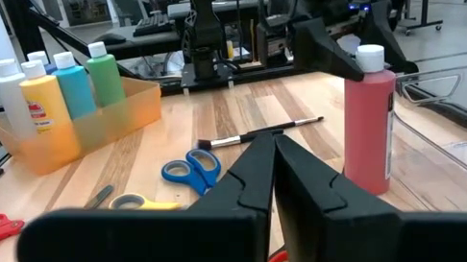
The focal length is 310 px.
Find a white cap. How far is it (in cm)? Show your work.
Pixel: (371, 53)
Edges: (356, 58), (383, 58)
Size in the image = 383 - 356 = 27 px
Actual size: about 2.6 cm
Distance from the camera = focal length * actual size / size in the image = 310 * 2.6 / 27 = 29.9 cm
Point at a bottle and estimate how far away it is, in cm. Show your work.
Pixel: (369, 93)
Edges: (345, 118), (392, 120)
Size in the image = sqrt((392 - 345)^2 + (120 - 118)^2) = 47 px
Actual size: about 4.5 cm
Distance from the camera = focal length * actual size / size in the image = 310 * 4.5 / 47 = 29.7 cm
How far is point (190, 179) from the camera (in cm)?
40.0
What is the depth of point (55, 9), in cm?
438.2
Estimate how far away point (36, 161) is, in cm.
46.7
